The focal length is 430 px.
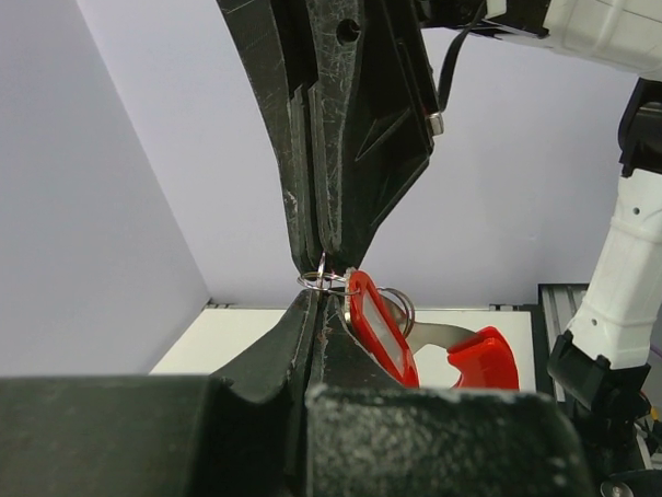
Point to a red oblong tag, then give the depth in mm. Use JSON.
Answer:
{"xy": [379, 331], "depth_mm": 145}

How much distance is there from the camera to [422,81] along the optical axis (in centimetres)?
18.2

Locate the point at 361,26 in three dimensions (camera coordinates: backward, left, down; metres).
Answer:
(-0.145, -0.010, -0.075)

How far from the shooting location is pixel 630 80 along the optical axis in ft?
1.89

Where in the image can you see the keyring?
[302,279]

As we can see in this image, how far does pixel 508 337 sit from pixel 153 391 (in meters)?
0.75

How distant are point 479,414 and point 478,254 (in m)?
0.80

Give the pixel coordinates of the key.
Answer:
(455,336)

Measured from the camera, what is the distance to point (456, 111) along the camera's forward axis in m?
0.67

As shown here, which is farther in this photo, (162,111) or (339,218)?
(162,111)

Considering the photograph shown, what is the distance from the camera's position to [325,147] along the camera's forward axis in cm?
14.5

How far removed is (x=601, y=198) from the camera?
670 millimetres

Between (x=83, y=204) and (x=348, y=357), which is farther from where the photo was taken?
(x=83, y=204)

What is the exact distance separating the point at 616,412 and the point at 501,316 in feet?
1.01

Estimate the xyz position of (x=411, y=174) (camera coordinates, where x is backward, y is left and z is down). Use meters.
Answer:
(-0.178, -0.033, -0.030)

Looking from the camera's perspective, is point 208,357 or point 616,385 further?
point 208,357

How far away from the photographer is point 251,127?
31.15 inches

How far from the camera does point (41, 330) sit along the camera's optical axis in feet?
2.17

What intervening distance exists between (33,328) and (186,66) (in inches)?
19.74

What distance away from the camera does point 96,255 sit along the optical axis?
764mm
